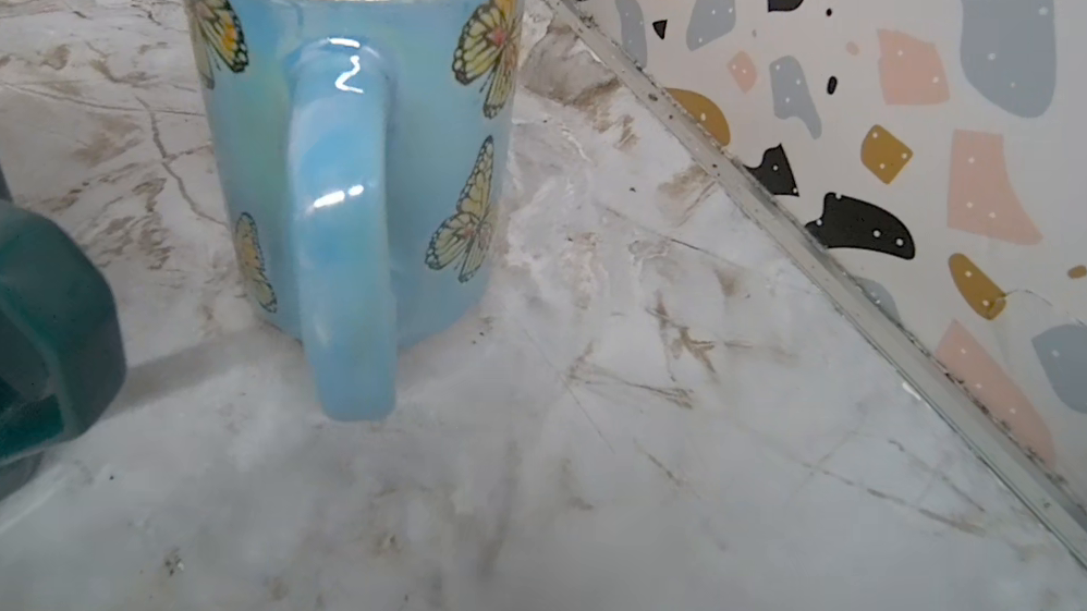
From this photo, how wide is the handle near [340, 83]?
1.8 centimeters
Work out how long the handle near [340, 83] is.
7.9 centimeters
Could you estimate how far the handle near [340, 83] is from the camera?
14.6 centimeters
